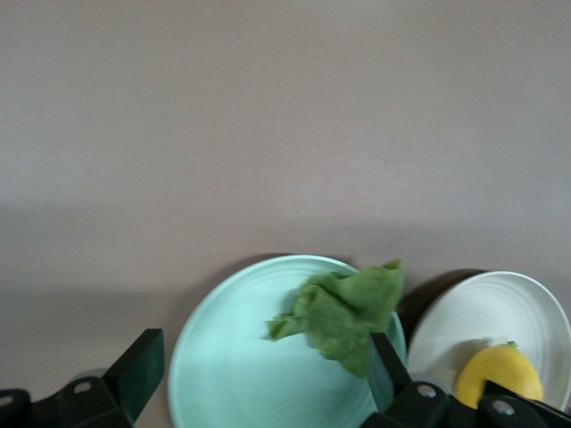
If the lemon and the green lettuce were packed in a box in reverse order from how the photo shows them, which side would the green lettuce be on, right or left?
right
Should a planner that only sees the right half of the picture be able to grasp the lemon?
yes
Viewing the camera frame through a mirror by mistake, on which side of the gripper would the green lettuce seem to be, left or right?
left
